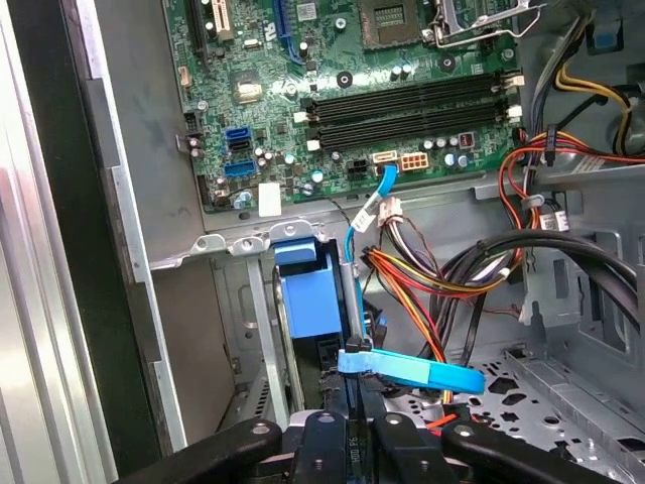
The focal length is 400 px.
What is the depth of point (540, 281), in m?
0.269
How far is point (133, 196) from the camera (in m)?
0.155
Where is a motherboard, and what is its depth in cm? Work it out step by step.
Pixel: (307, 95)
Edge pixels: (182, 107), (516, 70)
Size in the image = sqrt((516 - 182)**2 + (107 - 70)**2) = 336 px
Real size ~ 24.9 cm
Depth = focal length * real size / size in the image = 400 * 24.9 / 336 = 29.6 cm
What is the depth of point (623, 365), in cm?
23.3
